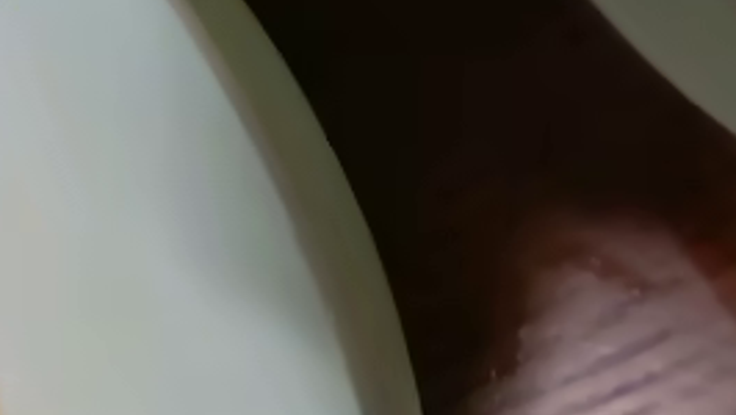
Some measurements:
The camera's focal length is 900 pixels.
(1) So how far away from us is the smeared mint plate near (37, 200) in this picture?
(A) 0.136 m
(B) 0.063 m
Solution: A
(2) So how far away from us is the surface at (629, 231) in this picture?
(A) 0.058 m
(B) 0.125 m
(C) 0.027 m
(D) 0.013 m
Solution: B
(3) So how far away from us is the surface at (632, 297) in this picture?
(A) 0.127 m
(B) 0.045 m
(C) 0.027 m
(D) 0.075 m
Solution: A
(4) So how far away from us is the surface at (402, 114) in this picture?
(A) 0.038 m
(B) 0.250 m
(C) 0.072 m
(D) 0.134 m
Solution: D
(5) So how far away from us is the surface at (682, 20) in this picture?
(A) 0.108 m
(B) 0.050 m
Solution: A
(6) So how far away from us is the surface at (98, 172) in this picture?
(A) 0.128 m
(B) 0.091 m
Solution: A
